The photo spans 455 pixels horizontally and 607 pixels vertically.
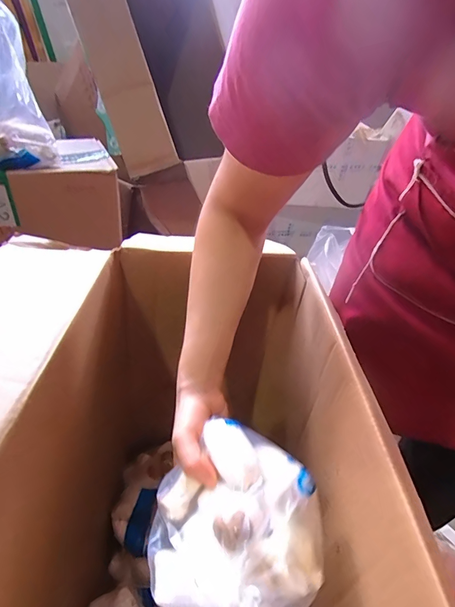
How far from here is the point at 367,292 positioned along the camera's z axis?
50.6 centimetres

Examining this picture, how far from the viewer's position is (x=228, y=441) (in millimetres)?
324

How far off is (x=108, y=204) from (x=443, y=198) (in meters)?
0.602

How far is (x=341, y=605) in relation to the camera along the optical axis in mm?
292

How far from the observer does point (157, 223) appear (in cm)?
106.8

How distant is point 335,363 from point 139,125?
0.901 meters

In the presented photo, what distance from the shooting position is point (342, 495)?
31.0 centimetres

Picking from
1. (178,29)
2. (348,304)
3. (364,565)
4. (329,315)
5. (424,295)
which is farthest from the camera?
(178,29)

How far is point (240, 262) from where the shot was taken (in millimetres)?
396

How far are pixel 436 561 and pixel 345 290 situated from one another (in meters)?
0.381

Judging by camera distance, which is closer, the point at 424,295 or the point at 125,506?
the point at 424,295

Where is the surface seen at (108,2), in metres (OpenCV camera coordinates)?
(-0.257, -0.639, 0.796)

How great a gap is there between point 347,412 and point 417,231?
0.277 m

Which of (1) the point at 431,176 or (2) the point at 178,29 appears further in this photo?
(2) the point at 178,29

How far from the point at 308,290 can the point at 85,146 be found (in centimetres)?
67.6

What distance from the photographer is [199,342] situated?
388mm

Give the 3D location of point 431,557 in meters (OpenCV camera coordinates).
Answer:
(0.118, 0.148, 0.200)

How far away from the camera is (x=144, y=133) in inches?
39.94

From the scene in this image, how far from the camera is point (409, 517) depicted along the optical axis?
22.0 cm

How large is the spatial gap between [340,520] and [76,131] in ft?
3.923

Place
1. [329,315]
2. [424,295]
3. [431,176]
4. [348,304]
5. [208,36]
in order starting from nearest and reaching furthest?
[329,315] → [431,176] → [424,295] → [348,304] → [208,36]

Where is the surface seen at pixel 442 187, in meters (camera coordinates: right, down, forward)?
(0.234, -0.124, 0.412)

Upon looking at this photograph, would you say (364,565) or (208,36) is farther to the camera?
(208,36)
